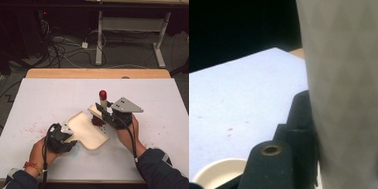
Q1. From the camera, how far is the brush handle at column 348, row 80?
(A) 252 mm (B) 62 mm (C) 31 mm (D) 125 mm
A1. B

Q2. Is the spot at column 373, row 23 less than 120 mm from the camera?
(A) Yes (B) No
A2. A

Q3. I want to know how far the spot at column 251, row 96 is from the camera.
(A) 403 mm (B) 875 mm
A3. A

